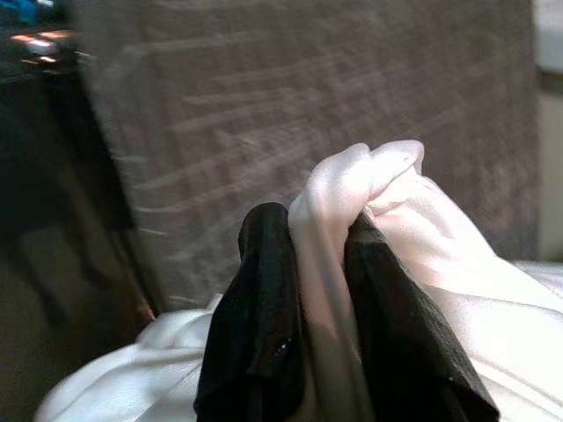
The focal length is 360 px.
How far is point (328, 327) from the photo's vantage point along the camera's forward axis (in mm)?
66

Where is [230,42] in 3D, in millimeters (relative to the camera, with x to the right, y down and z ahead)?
(-32, -99, 214)

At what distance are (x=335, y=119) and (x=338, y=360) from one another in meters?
0.21

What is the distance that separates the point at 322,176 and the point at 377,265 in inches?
1.01

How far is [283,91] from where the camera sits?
0.23 meters

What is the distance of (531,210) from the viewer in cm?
35.7

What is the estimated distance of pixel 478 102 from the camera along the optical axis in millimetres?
305

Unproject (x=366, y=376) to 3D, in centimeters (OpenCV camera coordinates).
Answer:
(1.5, 3.0, 6.3)

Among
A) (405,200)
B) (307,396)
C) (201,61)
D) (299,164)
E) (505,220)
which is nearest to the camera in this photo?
(307,396)

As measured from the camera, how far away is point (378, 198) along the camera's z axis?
0.320ft

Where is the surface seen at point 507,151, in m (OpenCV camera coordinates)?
(0.207, -0.051, 0.327)

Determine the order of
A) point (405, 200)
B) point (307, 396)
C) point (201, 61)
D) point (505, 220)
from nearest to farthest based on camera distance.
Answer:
point (307, 396), point (405, 200), point (201, 61), point (505, 220)

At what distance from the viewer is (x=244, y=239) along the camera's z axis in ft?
0.26

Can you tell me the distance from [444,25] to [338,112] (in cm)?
11.8

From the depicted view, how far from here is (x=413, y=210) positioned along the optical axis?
0.349 ft

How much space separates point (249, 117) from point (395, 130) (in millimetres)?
122

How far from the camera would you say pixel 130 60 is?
0.624 feet

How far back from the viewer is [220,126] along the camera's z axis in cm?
21.7

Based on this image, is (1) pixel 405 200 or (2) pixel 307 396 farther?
(1) pixel 405 200

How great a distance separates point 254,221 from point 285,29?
19.1 cm

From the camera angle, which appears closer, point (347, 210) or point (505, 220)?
point (347, 210)

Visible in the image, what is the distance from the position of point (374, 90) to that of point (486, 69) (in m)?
0.11

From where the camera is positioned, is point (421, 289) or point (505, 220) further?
point (505, 220)
